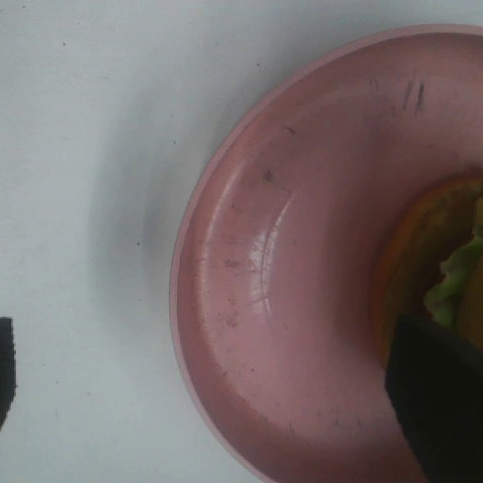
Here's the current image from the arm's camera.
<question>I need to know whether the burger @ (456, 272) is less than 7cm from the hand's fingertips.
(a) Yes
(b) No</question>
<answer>(b)</answer>
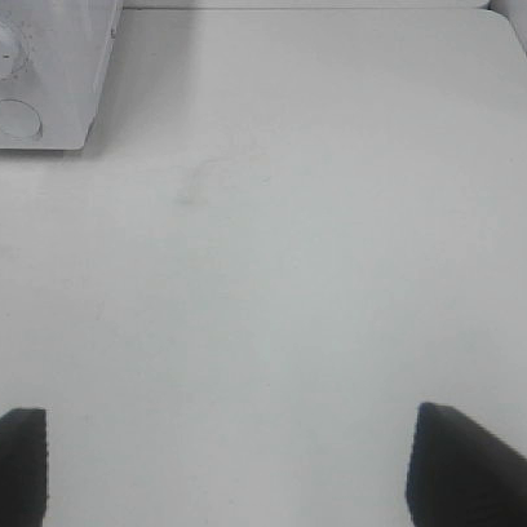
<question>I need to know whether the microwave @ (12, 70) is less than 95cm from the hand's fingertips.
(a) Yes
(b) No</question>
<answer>(a)</answer>
